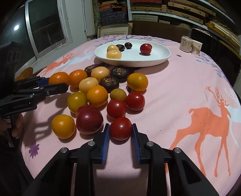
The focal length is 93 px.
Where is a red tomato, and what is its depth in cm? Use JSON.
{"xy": [121, 128], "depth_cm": 10.6}
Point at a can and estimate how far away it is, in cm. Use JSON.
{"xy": [186, 44], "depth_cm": 32.3}
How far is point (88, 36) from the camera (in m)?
1.251
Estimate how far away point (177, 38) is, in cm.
86.3
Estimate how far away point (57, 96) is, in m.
0.188
